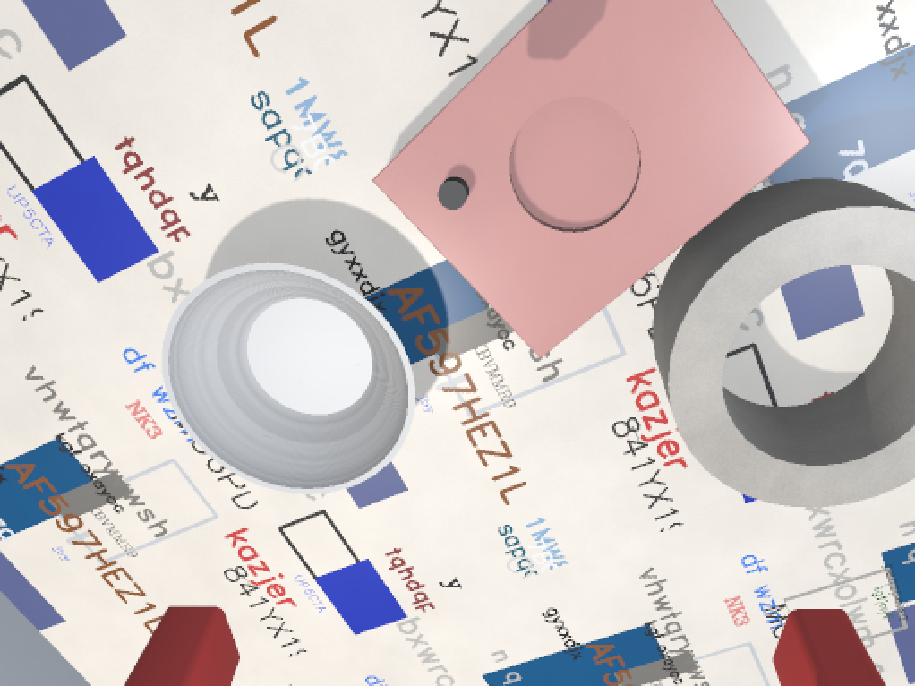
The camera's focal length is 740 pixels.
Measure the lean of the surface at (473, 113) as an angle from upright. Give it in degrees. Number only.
90
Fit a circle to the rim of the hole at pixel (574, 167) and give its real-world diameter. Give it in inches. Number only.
2
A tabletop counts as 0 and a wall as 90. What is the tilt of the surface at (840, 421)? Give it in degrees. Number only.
90
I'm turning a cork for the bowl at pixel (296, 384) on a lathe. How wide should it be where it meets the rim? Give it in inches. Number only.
4
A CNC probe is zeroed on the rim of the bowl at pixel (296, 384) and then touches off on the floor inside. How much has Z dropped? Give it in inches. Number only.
1
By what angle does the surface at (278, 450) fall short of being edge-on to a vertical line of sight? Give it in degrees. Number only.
36
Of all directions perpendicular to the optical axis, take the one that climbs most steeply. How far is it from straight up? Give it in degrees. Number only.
67
